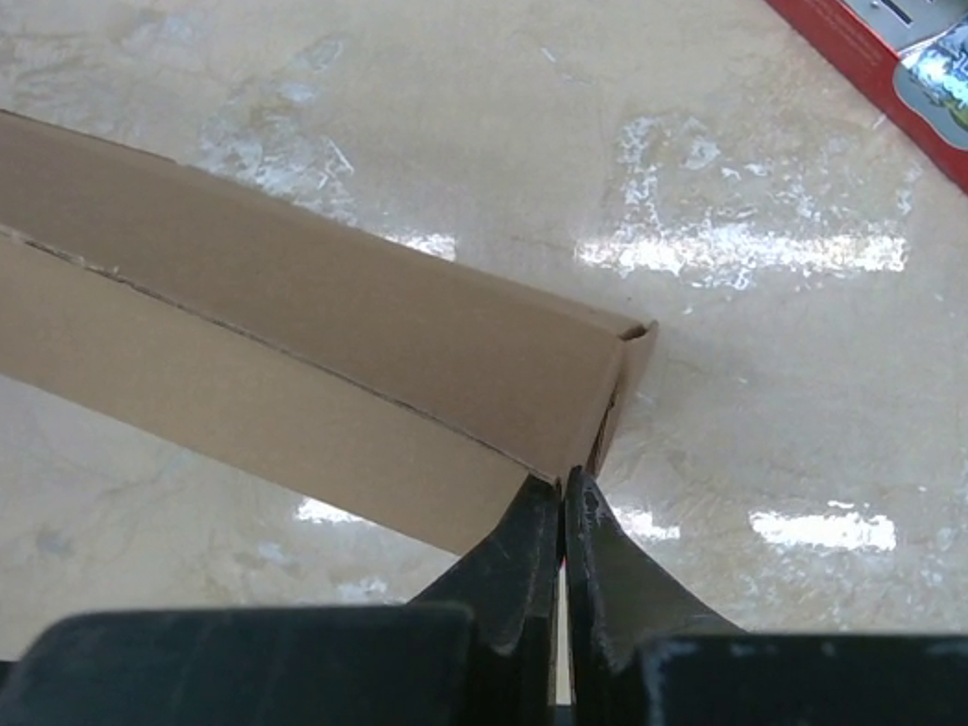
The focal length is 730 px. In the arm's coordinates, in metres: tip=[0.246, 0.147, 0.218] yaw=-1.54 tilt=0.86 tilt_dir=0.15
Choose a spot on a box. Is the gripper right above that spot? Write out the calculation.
Box: pixel (917, 24)
Going straight down, the gripper lands at: (628, 426)
Offset right in the picture: about 0.118 m
Offset up in the picture: about 0.163 m
Picture right, in the arm's axes = (cos(yaw), sin(yaw)) = (cos(-1.54), sin(-1.54)) = (0.031, -1.000)
Picture up, in the arm's axes = (-sin(yaw), cos(yaw)) = (1.000, 0.031)
Move = offset right * picture right + offset up * picture up = 0.118 * (0.031, -1.000) + 0.163 * (1.000, 0.031) = (0.167, -0.113) m
Target = tip + move = (0.246, 0.147) + (0.167, -0.113) = (0.413, 0.034) m
Distance to move = sqrt(0.167^2 + (-0.113)^2) = 0.202 m
Lined up (within 0.02 m)? 0.202 >= 0.02, so no
